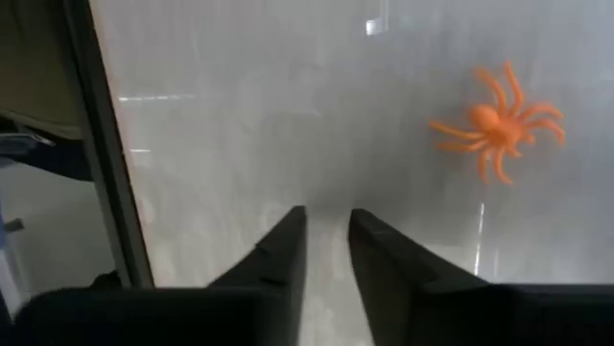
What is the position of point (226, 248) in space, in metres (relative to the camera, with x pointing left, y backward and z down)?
(0.034, -0.136, 0.033)

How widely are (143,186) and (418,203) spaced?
0.116 m

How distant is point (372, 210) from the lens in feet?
0.367

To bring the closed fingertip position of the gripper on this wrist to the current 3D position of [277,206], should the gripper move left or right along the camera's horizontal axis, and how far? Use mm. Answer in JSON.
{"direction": "left", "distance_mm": 21}

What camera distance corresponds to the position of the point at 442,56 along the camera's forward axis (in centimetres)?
9.3

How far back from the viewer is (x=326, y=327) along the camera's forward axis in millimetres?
132

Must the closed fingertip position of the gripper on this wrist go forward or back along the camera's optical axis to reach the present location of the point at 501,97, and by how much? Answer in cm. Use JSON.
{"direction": "back", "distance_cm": 1.8}

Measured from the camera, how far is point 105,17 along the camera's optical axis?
0.122 m

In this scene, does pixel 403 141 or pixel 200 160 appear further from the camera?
pixel 200 160

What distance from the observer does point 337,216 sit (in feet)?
0.380

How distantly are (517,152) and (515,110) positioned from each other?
0.013m

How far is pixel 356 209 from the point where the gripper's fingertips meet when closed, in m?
0.010

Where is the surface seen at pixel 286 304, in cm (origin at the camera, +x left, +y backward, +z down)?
(0.3, -5.7, 2.4)

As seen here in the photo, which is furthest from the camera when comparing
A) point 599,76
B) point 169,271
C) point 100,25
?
point 169,271

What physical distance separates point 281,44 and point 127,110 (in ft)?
0.241

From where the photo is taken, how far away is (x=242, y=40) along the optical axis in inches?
4.29

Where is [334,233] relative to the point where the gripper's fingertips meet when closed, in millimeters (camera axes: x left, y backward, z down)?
(-1, -8, 4)

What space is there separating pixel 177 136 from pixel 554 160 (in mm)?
132

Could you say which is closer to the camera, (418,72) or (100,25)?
(418,72)

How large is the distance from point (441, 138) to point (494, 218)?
32 mm

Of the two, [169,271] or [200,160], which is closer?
[200,160]

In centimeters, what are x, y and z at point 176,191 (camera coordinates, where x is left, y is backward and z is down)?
(5.6, -13.6, 0.8)

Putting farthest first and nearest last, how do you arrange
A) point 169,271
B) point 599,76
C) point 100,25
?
point 169,271
point 100,25
point 599,76

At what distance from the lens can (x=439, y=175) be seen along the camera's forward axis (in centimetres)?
10.2

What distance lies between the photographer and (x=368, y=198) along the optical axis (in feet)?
0.365

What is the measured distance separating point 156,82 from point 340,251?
9.8cm

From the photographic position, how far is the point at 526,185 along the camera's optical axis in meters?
0.096
